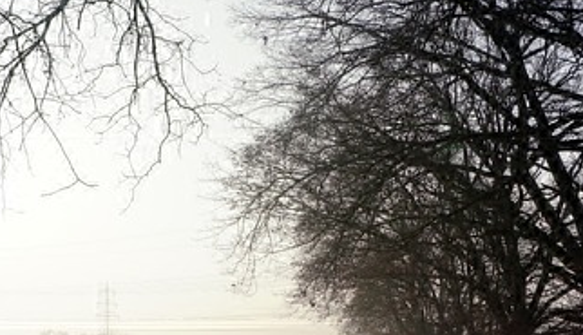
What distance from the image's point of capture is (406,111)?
678 centimetres

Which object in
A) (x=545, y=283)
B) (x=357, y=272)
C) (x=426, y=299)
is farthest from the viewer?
(x=426, y=299)

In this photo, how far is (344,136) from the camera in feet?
23.4

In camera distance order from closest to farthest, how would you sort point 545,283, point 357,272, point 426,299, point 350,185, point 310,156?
point 350,185 → point 310,156 → point 357,272 → point 545,283 → point 426,299

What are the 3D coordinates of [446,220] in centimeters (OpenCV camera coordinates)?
(161, 53, 724)

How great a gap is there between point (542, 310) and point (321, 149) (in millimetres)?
13507

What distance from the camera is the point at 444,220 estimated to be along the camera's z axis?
7191 mm

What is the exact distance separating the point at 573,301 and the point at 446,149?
11943mm

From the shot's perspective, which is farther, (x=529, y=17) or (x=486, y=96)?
(x=486, y=96)

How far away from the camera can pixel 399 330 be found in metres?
48.1

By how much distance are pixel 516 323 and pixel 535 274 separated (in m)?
1.87

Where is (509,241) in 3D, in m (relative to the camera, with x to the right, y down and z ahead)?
(5.28, 1.76, 17.09)

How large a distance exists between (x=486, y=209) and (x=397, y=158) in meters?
6.47

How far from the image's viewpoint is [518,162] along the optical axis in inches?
304

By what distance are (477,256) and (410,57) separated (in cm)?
1492

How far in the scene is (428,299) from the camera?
104ft

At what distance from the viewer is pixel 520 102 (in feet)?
21.8

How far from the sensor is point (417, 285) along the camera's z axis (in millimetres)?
28779

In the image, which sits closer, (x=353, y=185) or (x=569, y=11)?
(x=569, y=11)

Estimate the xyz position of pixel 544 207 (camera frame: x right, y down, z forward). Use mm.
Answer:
(3935, 588, 11003)

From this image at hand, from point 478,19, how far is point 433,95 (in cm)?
107

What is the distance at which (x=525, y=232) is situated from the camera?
42.7 feet
